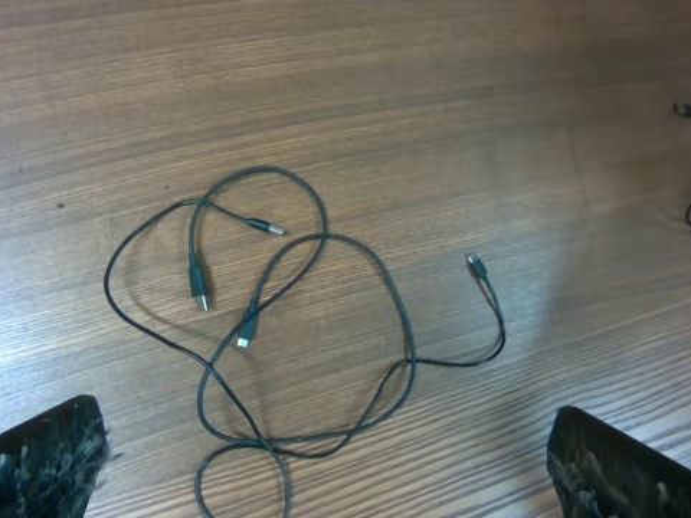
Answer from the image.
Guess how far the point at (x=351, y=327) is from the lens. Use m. Maybe 0.428 meters.
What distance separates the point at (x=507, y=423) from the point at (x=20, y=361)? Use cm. I get 42.9 centimeters.
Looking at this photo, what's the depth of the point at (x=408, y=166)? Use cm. The camera is 46.9 centimeters from the point at (x=408, y=166).
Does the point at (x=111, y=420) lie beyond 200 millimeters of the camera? yes
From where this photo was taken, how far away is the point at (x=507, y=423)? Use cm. Close to 45.2 centimeters.
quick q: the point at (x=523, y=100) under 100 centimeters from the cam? yes
